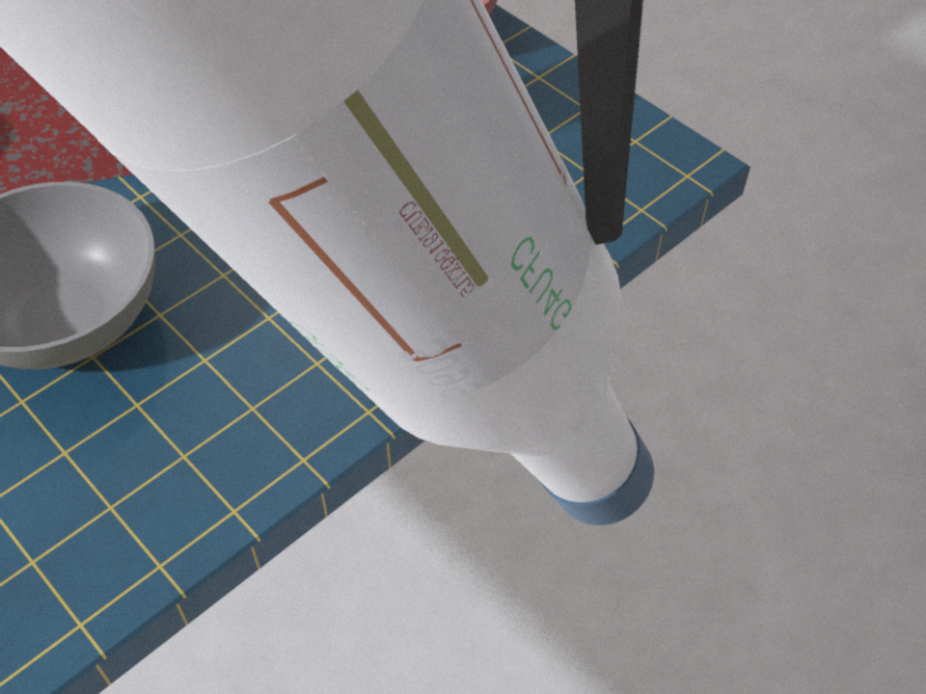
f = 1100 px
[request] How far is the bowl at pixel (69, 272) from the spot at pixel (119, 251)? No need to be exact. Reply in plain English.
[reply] It's about 34 mm.
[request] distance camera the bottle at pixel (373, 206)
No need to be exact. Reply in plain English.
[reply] Around 160 mm.
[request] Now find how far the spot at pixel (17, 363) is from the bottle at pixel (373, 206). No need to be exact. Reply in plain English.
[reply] I'd say 477 mm.
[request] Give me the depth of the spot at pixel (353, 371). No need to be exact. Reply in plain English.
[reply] It's about 206 mm away.
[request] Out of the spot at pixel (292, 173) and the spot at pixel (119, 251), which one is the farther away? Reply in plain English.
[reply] That's the spot at pixel (119, 251).
